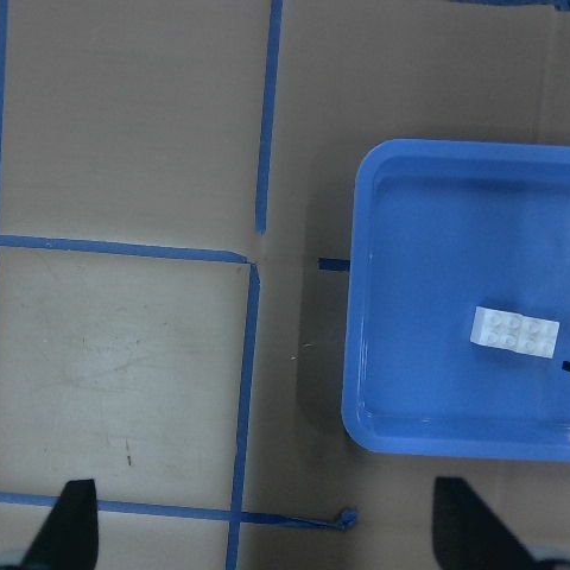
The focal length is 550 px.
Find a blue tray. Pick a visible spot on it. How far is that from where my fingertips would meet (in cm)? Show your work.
Where the fingertips would meet: at (267, 484), depth: about 16.0 cm
Blue tray: at (466, 225), depth: about 48.6 cm
Ahead = object depth - fingertip depth = 48.6 - 16.0 = 32.6 cm
Right of the fingertips: about 19.9 cm
Down from the fingertips: about -11.1 cm
Distance = sqrt(ahead^2 + right^2 + down^2) = sqrt(32.6^2 + 19.9^2 + (-11.1)^2) = 39.8 cm
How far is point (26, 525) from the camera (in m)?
0.517
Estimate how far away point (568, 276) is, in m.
0.487
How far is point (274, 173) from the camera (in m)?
0.489
